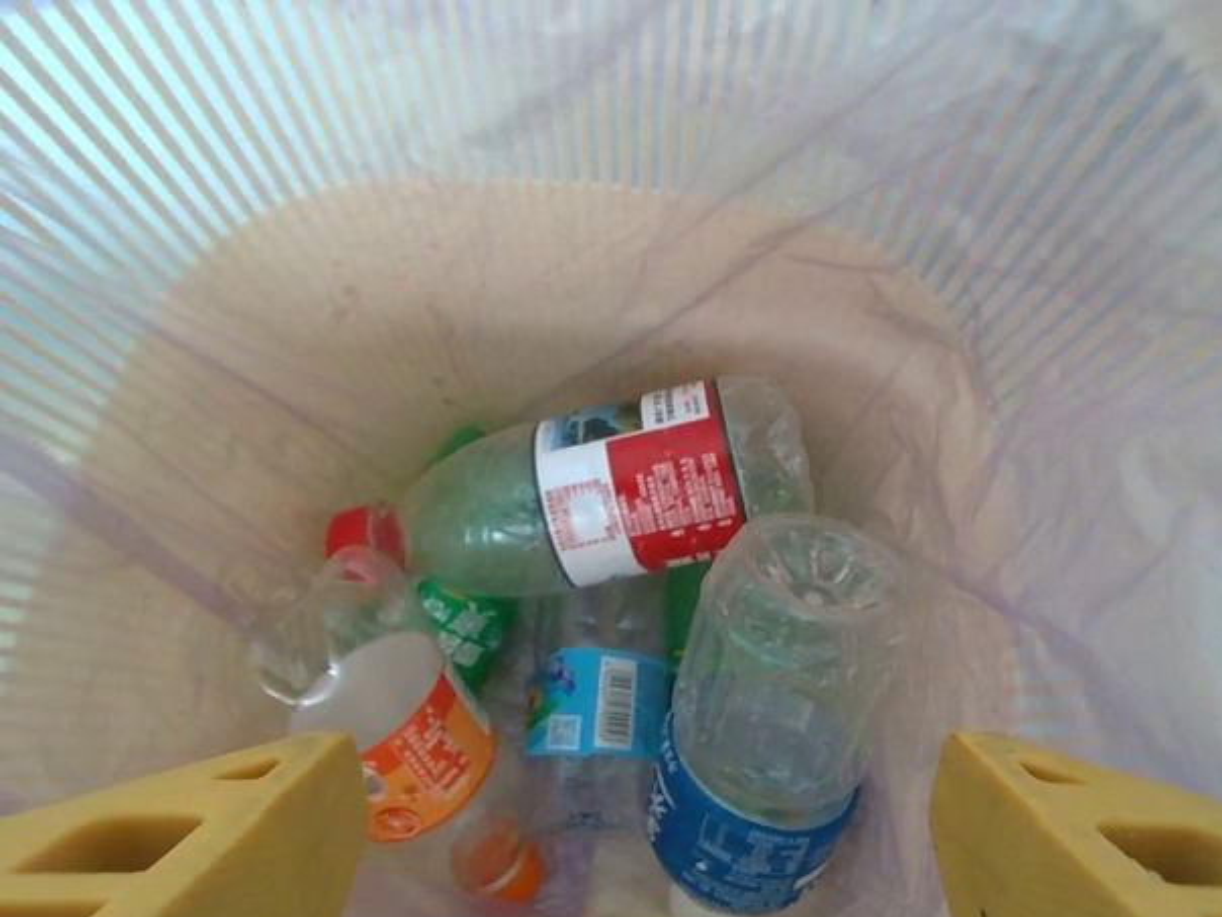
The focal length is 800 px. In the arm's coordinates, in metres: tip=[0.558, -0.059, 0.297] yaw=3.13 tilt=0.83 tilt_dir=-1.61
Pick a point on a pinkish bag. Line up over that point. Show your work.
Pinkish bag: pixel (1053, 266)
Going straight down, the gripper lands at: (636, 778)
Gap right in the picture ≈ 0.081 m
Gap up in the picture ≈ 0.093 m
Picture right, in the arm's axes = (cos(yaw), sin(yaw)) = (cos(3.13), sin(3.13)) = (-1.000, 0.012)
Picture up, in the arm's axes = (-sin(yaw), cos(yaw)) = (-0.012, -1.000)
Move = gap right × picture right + gap up × picture up = 0.081 × (-1.000, 0.012) + 0.093 × (-0.012, -1.000) = (-0.082, -0.092) m
Goal = tip + move = (0.558, -0.059) + (-0.082, -0.092) = (0.476, -0.151) m
Length of the move = √((-0.082)² + (-0.092)²) = 0.123 m
Lined up before moving (within 0.02 m)? 0.123 ≥ 0.02, so no
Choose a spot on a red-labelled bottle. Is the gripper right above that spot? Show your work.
Red-labelled bottle: pixel (618, 496)
Going straight down, the gripper lands at: (636, 778)
Gap right in the picture ≈ -0.007 m
Gap up in the picture ≈ 0.087 m
Picture right, in the arm's axes = (cos(yaw), sin(yaw)) = (cos(3.13), sin(3.13)) = (-1.000, 0.012)
Picture up, in the arm's axes = (-sin(yaw), cos(yaw)) = (-0.012, -1.000)
Move = gap right × picture right + gap up × picture up = -0.007 × (-1.000, 0.012) + 0.087 × (-0.012, -1.000) = (0.006, -0.087) m
Goal = tip + move = (0.558, -0.059) + (0.006, -0.087) = (0.564, -0.146) m
Length of the move = √(0.006² + (-0.087)²) = 0.087 m
Lined up (within 0.02 m)? 0.087 ≥ 0.02, so no
